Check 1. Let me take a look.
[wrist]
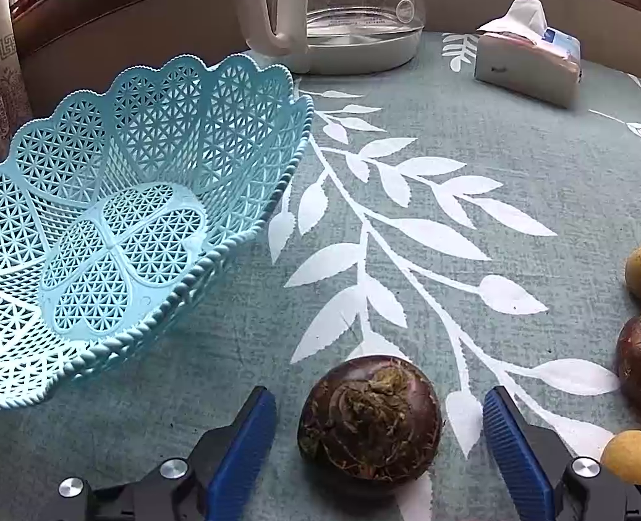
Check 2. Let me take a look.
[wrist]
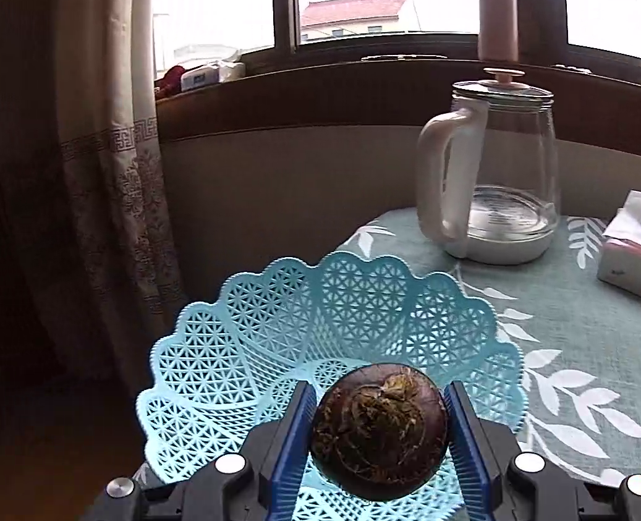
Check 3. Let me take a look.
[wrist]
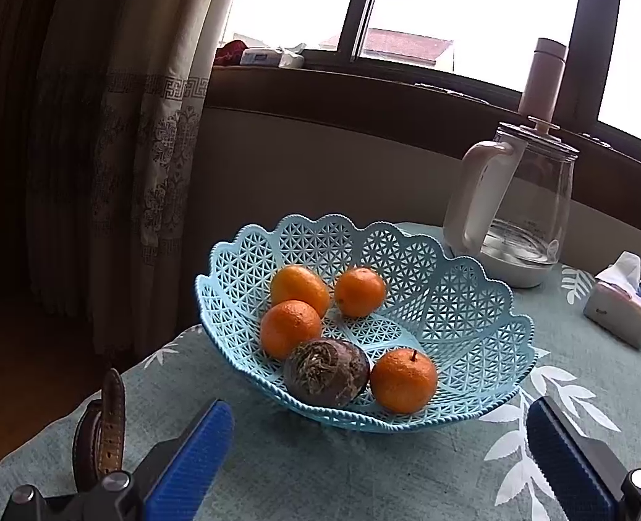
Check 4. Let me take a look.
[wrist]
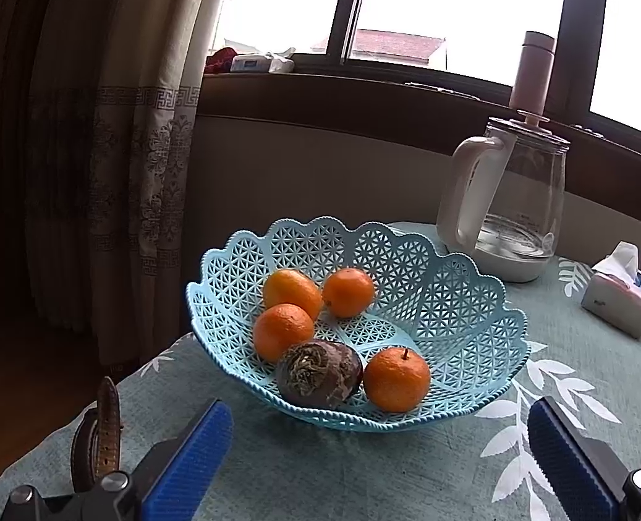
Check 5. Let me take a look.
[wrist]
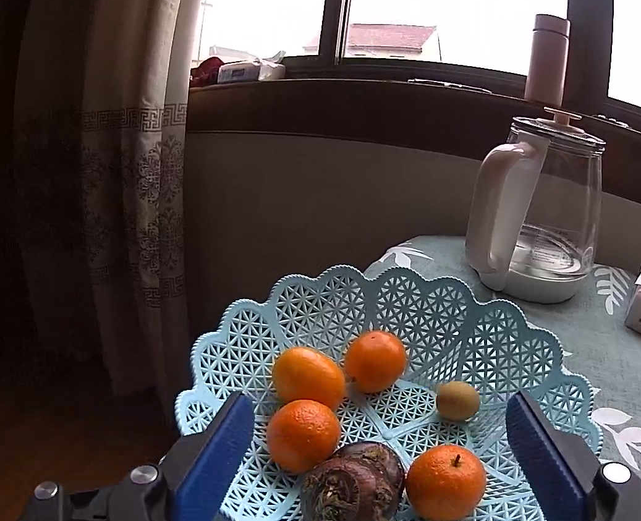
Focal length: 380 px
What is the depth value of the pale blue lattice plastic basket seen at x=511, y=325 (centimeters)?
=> 22.8 cm
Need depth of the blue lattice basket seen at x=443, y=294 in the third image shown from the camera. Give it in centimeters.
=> 30.0 cm
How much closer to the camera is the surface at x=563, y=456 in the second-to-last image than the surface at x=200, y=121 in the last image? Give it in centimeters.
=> 76.3 cm
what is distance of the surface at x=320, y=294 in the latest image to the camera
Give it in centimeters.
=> 26.3 cm
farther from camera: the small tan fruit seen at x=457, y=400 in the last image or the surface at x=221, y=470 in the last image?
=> The small tan fruit seen at x=457, y=400 in the last image
